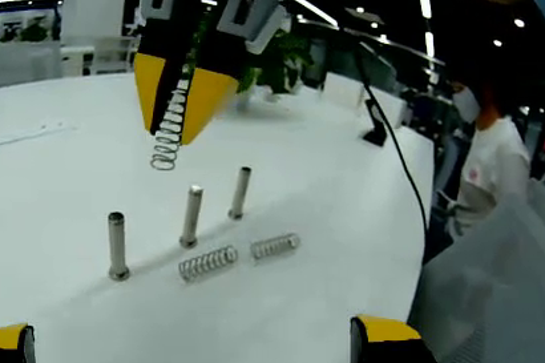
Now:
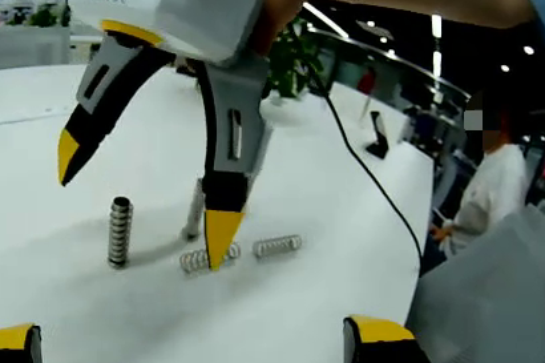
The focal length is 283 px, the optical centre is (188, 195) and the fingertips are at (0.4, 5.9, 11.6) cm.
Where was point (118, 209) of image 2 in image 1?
[114, 223]
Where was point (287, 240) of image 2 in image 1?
[285, 239]
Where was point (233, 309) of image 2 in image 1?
[235, 312]
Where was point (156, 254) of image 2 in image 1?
[155, 264]
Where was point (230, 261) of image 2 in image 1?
[228, 265]
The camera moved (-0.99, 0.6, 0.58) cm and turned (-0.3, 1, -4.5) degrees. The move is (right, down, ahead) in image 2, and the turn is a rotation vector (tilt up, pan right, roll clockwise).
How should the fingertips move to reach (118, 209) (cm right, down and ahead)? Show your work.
Same point in image 1: (114, 223)
Lens distortion: too large to triangulate
Estimated depth ≈ 18.5 cm
Right of the camera = (x - centre x) · depth / focal length = (118 - 188) · 18.5 / 283 = -4.6 cm
Down from the camera = (y - centre y) · depth / focal length = (209 - 195) · 18.5 / 283 = 0.9 cm
From the fingertips = (right, down, depth) - fingertips = (-4.6, 0.9, 18.5) - (0.4, 5.9, 11.6) = (-5.0, -5.0, 6.9) cm
Would the fingertips close on that exact spot? no
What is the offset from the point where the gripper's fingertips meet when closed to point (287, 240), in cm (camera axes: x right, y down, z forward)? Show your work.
Same point in image 1: (285, 239)
Lens distortion: too large to triangulate
Estimated depth ≈ 27.2 cm
Right of the camera ≈ 10.0 cm
Down from the camera ≈ 4.5 cm
From the fingertips = (right, down, depth) - fingertips = (10.0, 4.5, 27.2) - (0.4, 5.9, 11.6) = (9.6, -1.4, 15.6) cm
Would the fingertips close on that exact spot? no
